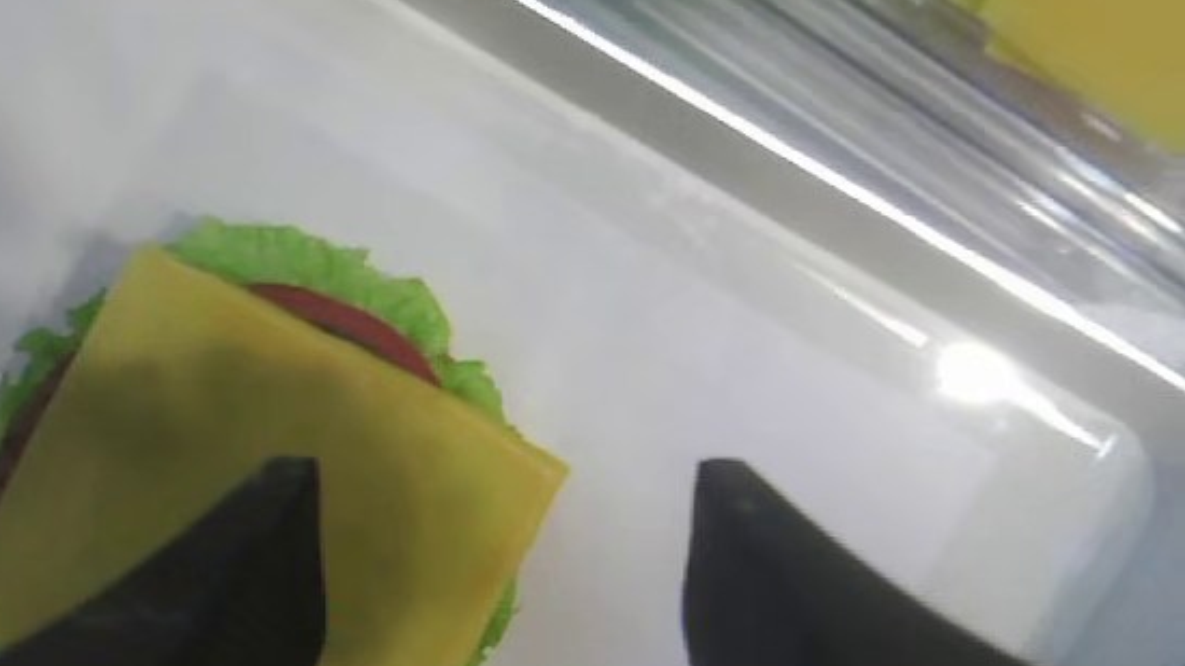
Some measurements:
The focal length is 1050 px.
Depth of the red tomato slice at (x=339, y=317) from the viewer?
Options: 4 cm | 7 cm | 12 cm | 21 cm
21 cm
